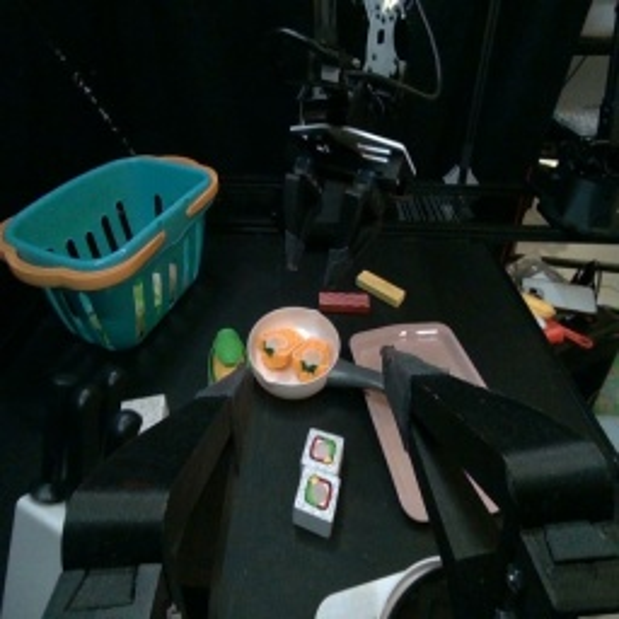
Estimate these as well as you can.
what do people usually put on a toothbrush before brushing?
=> toothpaste
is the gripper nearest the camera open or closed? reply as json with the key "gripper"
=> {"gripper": "open"}
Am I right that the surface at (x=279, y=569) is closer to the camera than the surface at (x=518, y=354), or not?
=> yes
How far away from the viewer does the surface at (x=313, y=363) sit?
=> 18.3 inches
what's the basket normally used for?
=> it's normally used for holding and carrying things.
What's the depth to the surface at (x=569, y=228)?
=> 29.2 inches
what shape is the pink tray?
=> rectangular with rounded corners
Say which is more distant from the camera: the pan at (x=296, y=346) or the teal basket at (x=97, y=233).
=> the teal basket
